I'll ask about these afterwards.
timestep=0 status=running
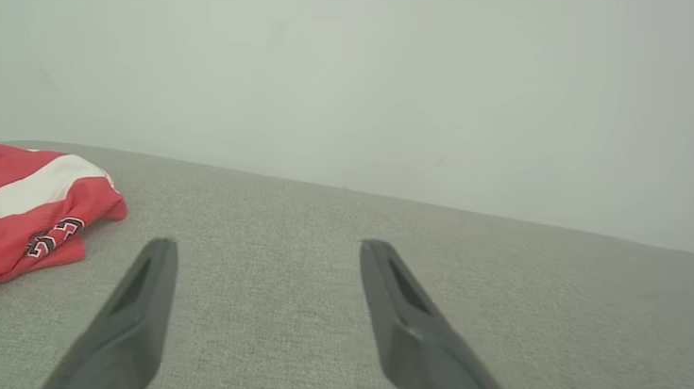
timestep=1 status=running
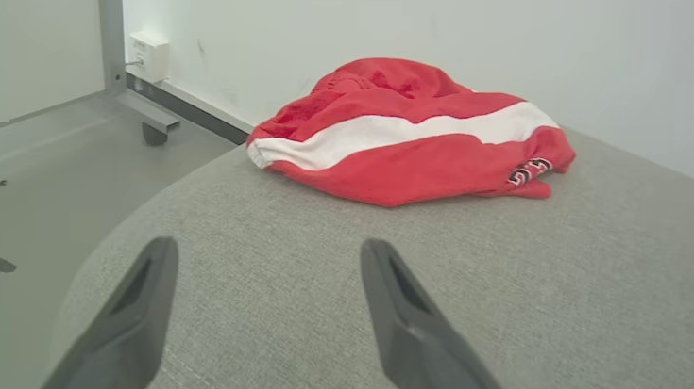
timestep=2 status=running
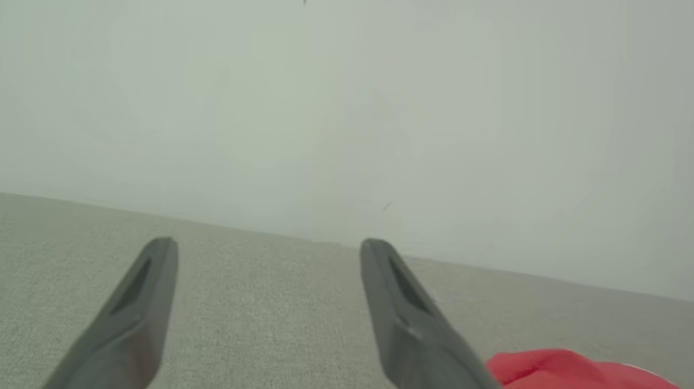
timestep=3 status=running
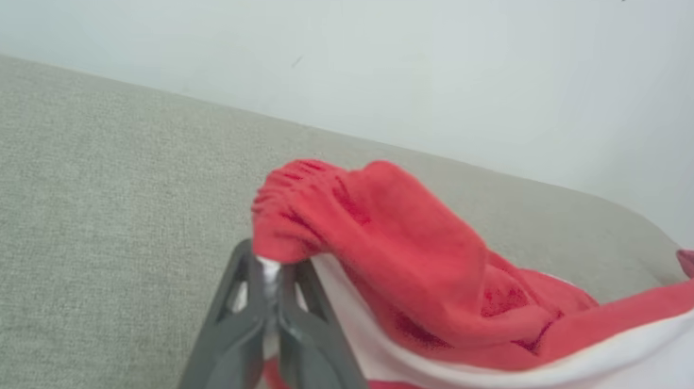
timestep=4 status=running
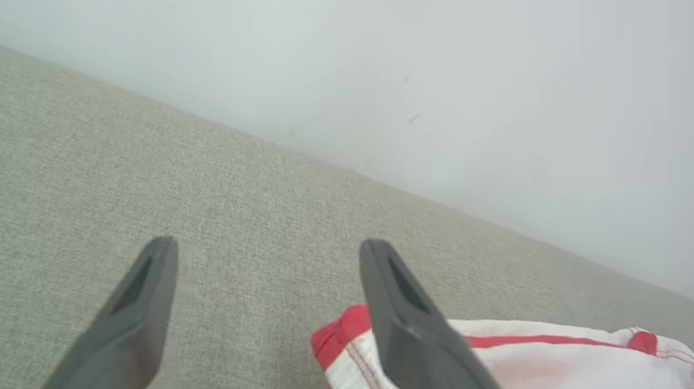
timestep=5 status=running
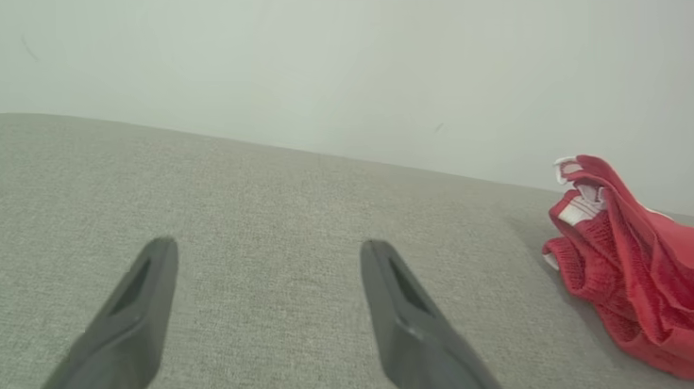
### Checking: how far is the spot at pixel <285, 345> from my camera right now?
~23.7 cm.

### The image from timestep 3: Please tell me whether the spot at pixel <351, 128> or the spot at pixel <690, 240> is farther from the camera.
The spot at pixel <690, 240>.

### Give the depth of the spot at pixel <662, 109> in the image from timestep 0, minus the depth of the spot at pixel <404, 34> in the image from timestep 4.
23.8 cm.

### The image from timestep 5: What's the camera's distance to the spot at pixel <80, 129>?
~43.2 cm.

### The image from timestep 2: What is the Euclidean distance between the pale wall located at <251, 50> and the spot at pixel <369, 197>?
~27.0 cm.

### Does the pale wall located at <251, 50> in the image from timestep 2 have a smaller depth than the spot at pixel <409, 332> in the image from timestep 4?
Nope.

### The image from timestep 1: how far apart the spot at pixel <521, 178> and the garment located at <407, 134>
~8.9 cm.

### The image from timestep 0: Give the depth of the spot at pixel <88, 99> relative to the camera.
~62.7 cm.

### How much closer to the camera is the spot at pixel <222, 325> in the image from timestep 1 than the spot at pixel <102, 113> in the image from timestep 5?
40.4 cm.

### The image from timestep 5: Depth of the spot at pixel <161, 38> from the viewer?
~61.0 cm.

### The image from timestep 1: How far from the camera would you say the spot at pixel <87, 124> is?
~94.7 cm.

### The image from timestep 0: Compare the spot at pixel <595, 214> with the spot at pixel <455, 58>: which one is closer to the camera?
The spot at pixel <455, 58>.

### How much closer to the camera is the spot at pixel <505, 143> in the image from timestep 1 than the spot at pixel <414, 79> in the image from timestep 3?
25.4 cm.

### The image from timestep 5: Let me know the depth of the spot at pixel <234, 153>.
~44.9 cm.

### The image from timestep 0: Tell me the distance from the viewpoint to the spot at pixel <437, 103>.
~70.0 cm.

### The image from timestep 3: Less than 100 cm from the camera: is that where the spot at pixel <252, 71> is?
Yep.

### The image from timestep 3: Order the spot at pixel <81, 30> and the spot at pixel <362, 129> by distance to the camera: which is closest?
The spot at pixel <81, 30>.

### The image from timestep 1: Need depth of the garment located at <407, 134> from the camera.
~36.2 cm.

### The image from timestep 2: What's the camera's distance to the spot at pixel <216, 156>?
~64.0 cm.

